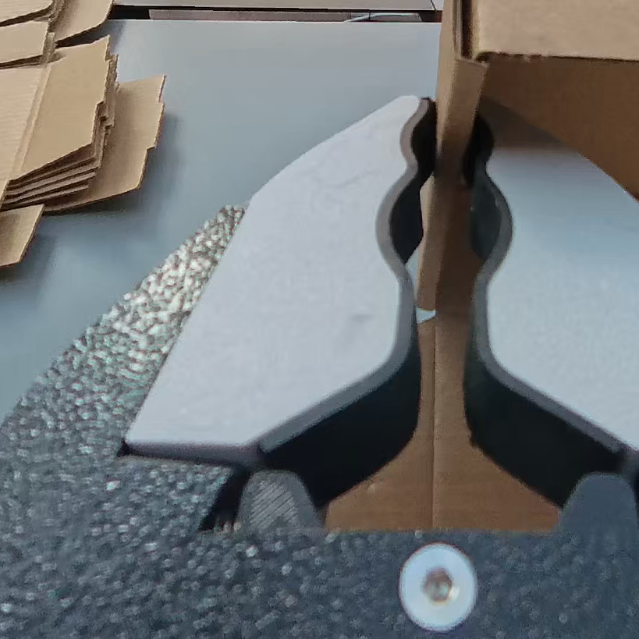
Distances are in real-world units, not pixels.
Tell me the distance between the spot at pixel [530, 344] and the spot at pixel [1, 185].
Estimated: 0.299 metres.

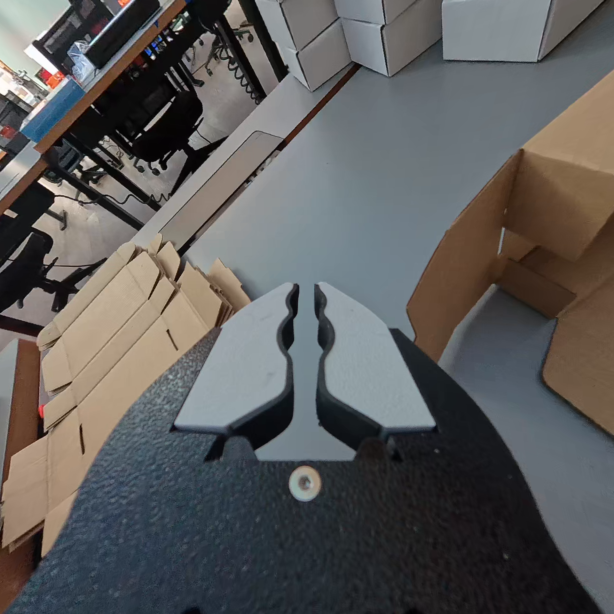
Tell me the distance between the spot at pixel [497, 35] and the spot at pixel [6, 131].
Estimated: 4.038 metres.

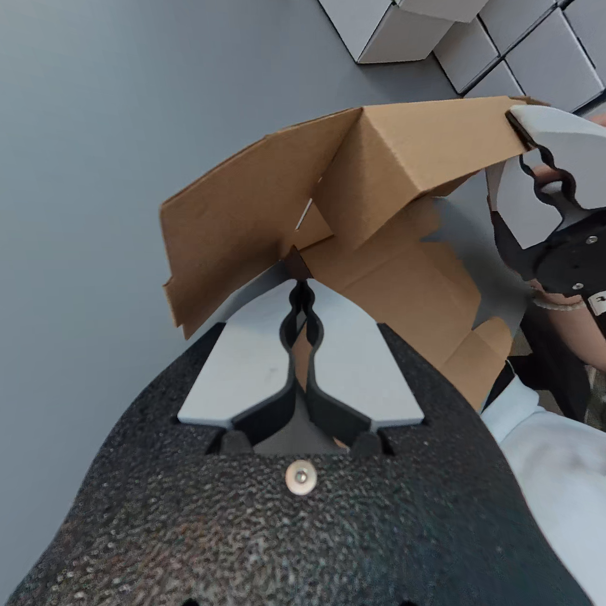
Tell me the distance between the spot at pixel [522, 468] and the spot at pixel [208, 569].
Estimated: 0.325 metres.

